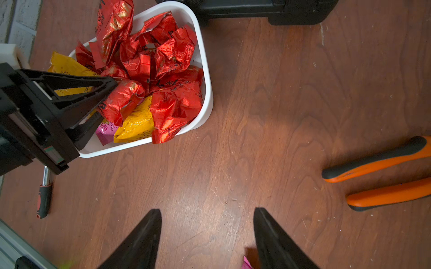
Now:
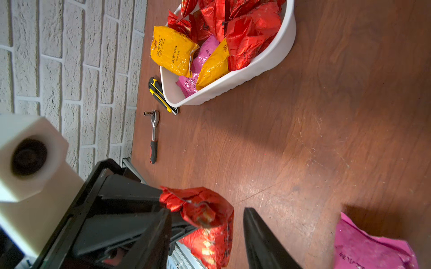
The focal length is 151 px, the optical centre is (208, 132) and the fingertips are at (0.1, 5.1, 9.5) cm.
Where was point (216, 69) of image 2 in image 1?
[139, 126]
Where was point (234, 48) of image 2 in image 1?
[159, 121]
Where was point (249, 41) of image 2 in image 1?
[173, 121]
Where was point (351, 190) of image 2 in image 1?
[250, 235]
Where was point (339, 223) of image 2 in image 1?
[242, 265]
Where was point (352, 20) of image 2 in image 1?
[249, 106]
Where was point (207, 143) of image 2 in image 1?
[127, 192]
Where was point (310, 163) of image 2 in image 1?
[223, 214]
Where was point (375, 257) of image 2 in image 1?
out of view
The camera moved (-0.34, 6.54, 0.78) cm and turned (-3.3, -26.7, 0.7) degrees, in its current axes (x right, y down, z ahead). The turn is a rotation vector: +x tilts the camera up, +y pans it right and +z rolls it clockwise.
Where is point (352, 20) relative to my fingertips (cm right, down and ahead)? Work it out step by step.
Same point in image 1: (249, 106)
Lens distortion: small, but non-square pixels can throw off triangulation
Depth ~ 16.4 cm
Right of the camera ~ 15.7 cm
Down from the camera ~ -11.4 cm
From the fingertips = (right, down, depth) - fingertips = (15.7, -11.4, 16.4) - (0.1, 5.1, 9.5) = (15.6, -16.5, 6.9) cm
If I closed now, would that point be between the fingertips? no
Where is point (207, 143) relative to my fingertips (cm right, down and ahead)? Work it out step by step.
Same point in image 1: (127, 192)
Lens distortion: small, but non-square pixels can throw off triangulation
Depth ~ 31.5 cm
Right of the camera ~ -0.3 cm
Down from the camera ~ 2.1 cm
From the fingertips = (right, down, depth) - fingertips = (-0.3, 2.1, 31.5) - (0.1, 5.1, 9.5) = (-0.4, -3.0, 22.0) cm
If I closed now, would that point be between the fingertips? no
